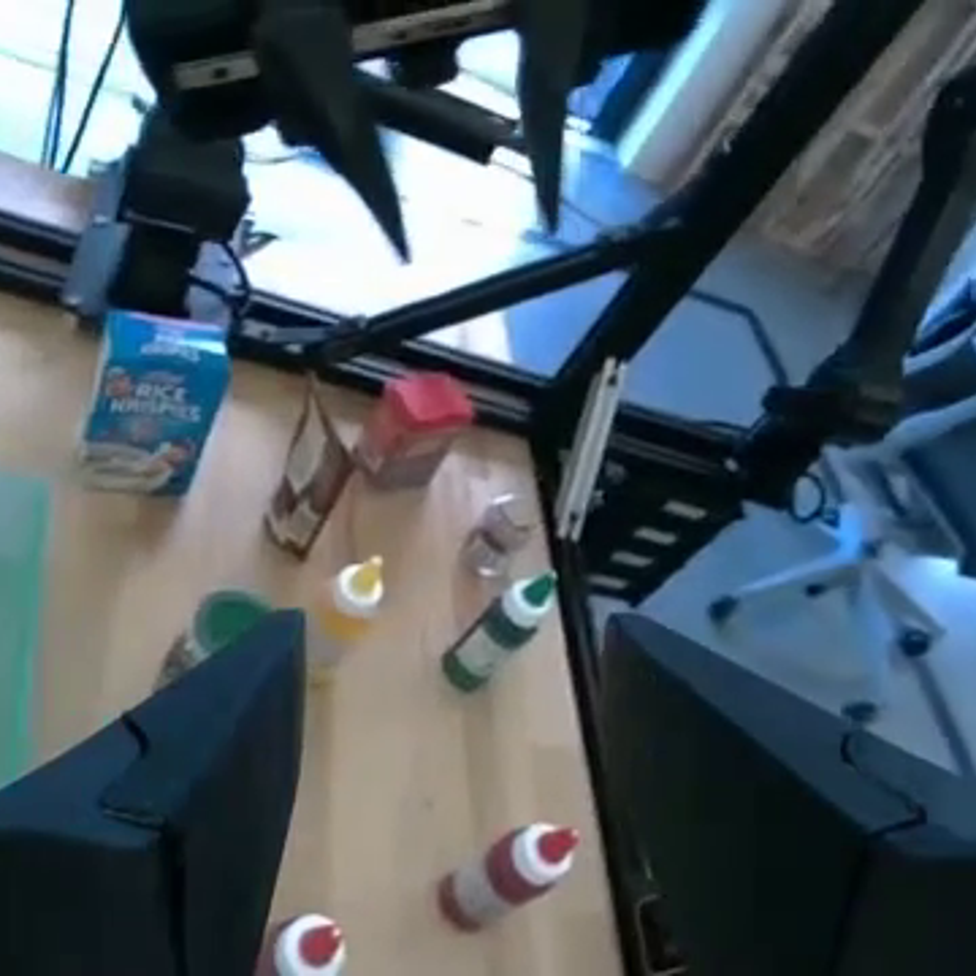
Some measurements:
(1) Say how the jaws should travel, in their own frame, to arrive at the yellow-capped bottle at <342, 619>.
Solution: left by 2.8 cm, down by 18.3 cm, forward by 35.4 cm
